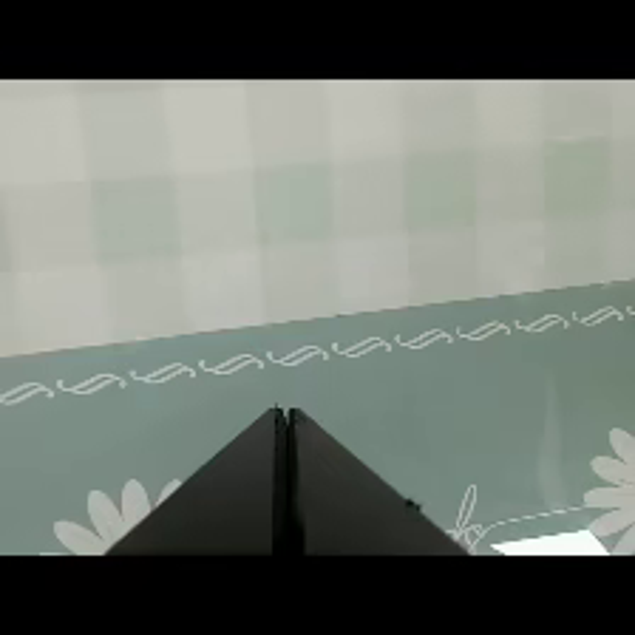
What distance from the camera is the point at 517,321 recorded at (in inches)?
15.14

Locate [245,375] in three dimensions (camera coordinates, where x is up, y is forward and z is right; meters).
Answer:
(-0.025, 0.358, -0.027)

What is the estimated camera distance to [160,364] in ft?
1.14

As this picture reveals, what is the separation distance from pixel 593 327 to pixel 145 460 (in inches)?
10.37

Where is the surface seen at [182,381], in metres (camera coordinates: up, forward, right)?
(-0.027, 0.352, -0.058)

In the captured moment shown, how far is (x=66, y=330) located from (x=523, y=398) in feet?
0.83

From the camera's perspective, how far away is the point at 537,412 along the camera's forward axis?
0.40 m

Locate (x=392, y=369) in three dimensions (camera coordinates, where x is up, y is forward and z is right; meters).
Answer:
(-0.023, 0.374, 0.053)

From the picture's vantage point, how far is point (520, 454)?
0.40 m

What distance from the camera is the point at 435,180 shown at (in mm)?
361

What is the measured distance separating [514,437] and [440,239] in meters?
0.12

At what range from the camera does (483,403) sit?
0.39m

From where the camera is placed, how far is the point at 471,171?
1.196ft

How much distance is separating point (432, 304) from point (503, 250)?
50 millimetres

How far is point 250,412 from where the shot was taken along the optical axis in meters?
0.36

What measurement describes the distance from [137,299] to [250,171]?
0.280 ft

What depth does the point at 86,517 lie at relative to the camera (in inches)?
13.86

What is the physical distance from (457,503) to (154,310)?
8.05 inches
